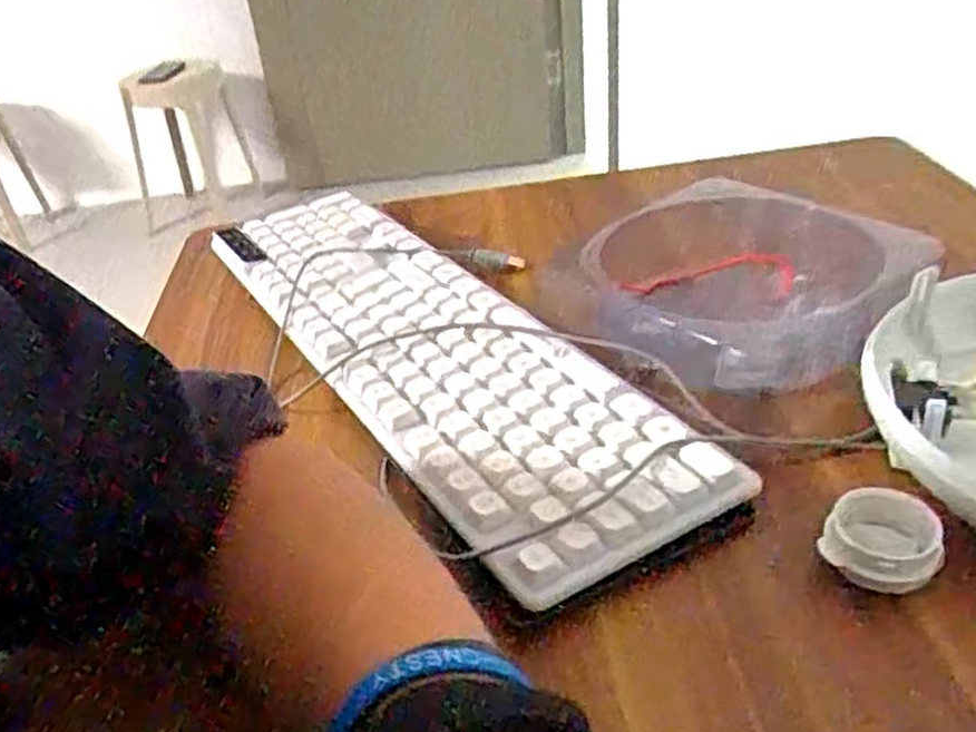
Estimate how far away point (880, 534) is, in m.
0.325
